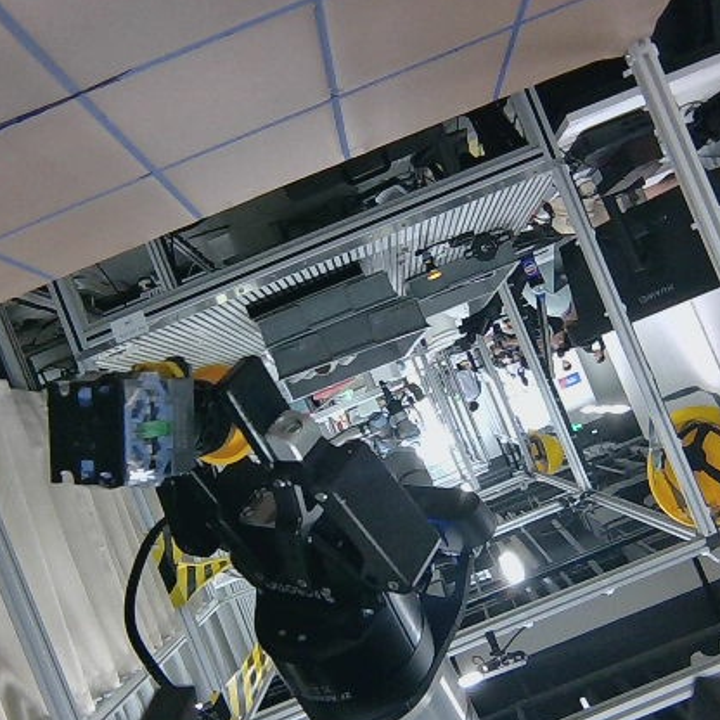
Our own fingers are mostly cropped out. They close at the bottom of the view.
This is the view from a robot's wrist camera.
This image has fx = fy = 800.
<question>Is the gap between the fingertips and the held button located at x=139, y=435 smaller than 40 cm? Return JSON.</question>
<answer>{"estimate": true}</answer>
